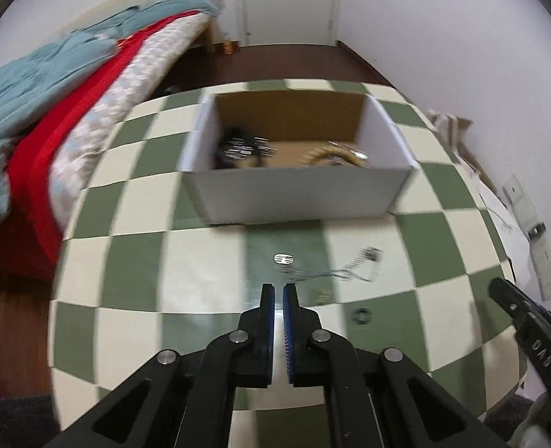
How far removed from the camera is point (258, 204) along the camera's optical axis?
0.18 metres

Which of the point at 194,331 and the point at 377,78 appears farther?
the point at 377,78

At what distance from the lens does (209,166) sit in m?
0.20

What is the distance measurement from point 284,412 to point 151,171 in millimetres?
281

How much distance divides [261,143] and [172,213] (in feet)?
0.41

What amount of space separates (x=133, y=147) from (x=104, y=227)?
0.439 ft

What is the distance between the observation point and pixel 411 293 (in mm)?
171

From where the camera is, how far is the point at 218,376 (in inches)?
1.98

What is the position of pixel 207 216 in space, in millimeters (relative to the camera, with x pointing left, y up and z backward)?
(59, 6, -196)

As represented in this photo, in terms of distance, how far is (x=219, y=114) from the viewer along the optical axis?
0.23 m

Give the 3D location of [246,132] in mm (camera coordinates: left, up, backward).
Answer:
(32, 101, -242)

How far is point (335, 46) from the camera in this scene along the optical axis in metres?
1.72

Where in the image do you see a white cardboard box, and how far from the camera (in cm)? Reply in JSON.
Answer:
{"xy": [297, 194], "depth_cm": 17.6}

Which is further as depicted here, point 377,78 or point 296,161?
point 377,78

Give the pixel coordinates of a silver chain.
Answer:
(332,274)

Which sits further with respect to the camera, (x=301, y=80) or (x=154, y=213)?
(x=301, y=80)

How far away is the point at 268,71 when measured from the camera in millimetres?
1311

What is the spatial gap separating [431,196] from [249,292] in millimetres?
224

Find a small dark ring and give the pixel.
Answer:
(362, 316)

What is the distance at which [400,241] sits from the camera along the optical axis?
0.20m
